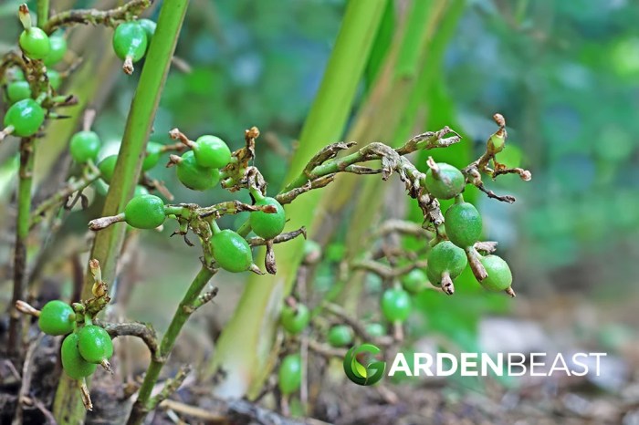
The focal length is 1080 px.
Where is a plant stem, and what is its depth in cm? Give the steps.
Location: (21, 243)
Edges: (14, 354), (28, 139)
Size in the image = √((28 − 14)² + (354 − 139)²) = 215 px
Actual size ≈ 9.0 cm
Distance = focal length × actual size / size in the image = 1080 × 9.0 / 215 = 45.2 cm
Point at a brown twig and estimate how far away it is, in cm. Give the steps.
Location: (135, 332)
Edges: (94, 320), (159, 345)
Size in the image = √((159 − 94)² + (345 − 320)²) = 70 px
Actual size ≈ 2.5 cm
Distance = focal length × actual size / size in the image = 1080 × 2.5 / 70 = 38.6 cm
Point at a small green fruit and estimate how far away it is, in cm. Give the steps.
Location: (75, 359)
Edges: (66, 337), (82, 378)
Size in the image = √((82 − 66)² + (378 − 337)²) = 44 px
Actual size ≈ 1.5 cm
Distance = focal length × actual size / size in the image = 1080 × 1.5 / 44 = 36.8 cm
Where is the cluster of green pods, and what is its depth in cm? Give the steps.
Location: (77, 339)
Edges: (45, 304), (107, 367)
Size in the image = √((107 − 45)² + (367 − 304)²) = 88 px
Actual size ≈ 3.0 cm
Distance = focal length × actual size / size in the image = 1080 × 3.0 / 88 = 36.8 cm
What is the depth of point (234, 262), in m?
0.35
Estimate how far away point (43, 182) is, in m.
0.59
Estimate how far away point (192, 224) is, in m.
0.36
